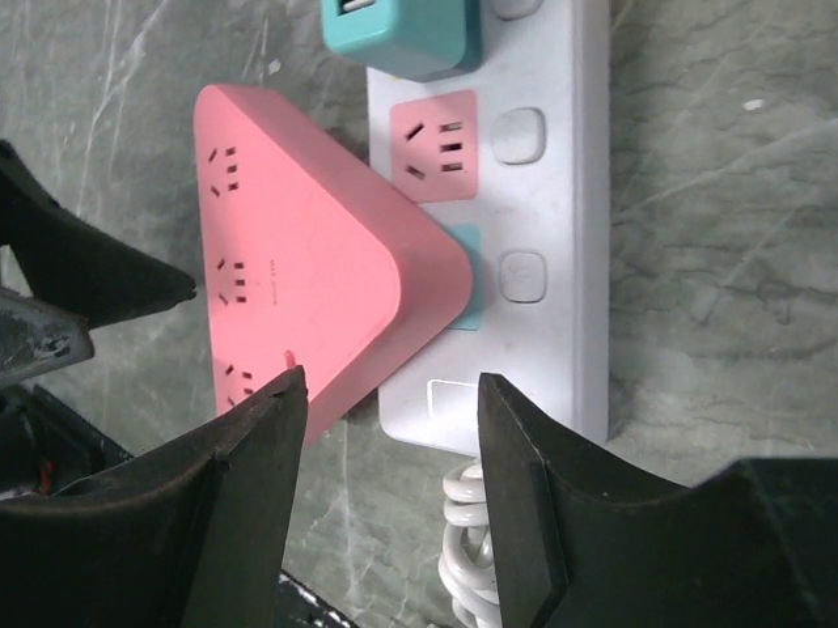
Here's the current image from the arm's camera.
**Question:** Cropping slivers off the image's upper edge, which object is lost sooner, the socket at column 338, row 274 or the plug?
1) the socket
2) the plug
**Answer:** 2

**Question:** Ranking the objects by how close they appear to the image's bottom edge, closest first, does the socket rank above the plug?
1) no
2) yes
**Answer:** 2

